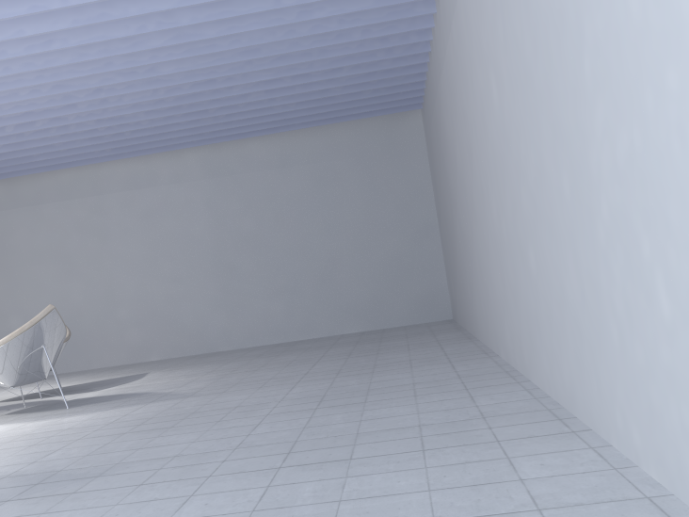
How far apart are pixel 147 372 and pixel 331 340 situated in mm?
2066

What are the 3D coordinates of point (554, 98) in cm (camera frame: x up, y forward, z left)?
(50, 263, -65)

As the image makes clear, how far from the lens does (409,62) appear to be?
7.51m

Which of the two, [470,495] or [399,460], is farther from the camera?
[399,460]

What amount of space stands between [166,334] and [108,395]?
3.72 meters

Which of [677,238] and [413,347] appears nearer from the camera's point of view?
[677,238]

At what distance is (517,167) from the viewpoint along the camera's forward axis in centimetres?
355

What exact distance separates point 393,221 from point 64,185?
414 cm

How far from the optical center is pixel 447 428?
3183 millimetres

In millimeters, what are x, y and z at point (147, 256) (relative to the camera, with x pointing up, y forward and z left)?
(23, 10228, 2443)

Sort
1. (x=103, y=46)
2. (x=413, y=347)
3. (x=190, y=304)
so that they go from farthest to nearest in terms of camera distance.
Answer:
(x=190, y=304), (x=413, y=347), (x=103, y=46)

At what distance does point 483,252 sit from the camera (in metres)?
5.42

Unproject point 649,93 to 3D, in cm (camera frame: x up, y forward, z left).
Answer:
(34, 173, -62)

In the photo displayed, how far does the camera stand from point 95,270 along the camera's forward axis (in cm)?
1027

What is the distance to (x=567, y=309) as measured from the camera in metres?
2.94

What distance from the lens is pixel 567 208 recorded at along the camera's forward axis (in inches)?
106

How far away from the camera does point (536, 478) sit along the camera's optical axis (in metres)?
2.30

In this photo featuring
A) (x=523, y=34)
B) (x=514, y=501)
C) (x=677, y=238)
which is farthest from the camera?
(x=523, y=34)

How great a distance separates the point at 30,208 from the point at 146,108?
11.5 feet

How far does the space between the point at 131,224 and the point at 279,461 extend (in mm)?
7733

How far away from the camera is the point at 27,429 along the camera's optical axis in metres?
4.97

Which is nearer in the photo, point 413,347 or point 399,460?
point 399,460

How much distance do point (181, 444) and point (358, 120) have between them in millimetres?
6944
